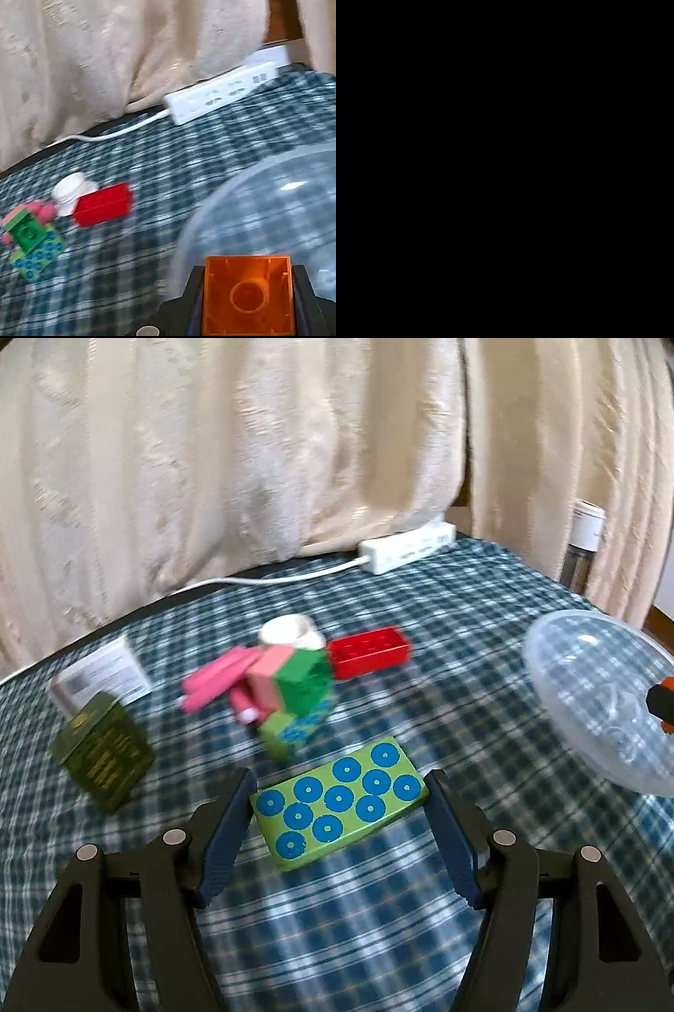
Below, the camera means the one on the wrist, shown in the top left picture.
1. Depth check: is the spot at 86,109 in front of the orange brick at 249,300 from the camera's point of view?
No
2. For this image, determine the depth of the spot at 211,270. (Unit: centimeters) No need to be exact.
11
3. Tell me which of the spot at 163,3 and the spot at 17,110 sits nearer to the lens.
spot at 163,3
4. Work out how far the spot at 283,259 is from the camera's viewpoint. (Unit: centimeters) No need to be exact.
10
